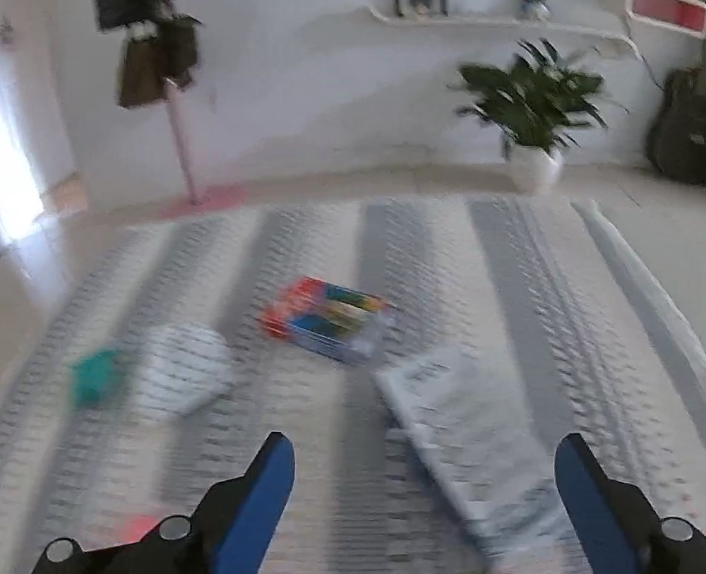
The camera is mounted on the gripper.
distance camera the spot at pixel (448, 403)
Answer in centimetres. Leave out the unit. 23.2
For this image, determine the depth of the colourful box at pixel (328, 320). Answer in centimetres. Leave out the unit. 32.9
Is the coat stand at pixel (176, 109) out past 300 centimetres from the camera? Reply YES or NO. NO
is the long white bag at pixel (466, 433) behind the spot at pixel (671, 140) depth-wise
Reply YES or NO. NO
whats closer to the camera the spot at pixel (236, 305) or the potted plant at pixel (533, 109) spot at pixel (236, 305)
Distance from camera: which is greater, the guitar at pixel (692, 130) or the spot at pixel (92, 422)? guitar at pixel (692, 130)
